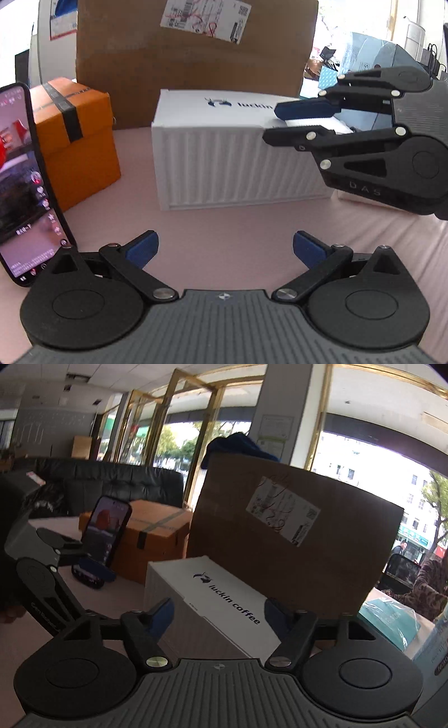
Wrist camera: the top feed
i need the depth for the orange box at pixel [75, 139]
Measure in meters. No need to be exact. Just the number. 0.16
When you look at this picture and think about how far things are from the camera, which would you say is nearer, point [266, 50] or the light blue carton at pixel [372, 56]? point [266, 50]
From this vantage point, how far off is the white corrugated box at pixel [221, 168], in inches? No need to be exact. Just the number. 7
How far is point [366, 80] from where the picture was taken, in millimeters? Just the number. 122
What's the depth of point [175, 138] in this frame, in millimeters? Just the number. 162
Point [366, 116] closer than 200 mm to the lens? no
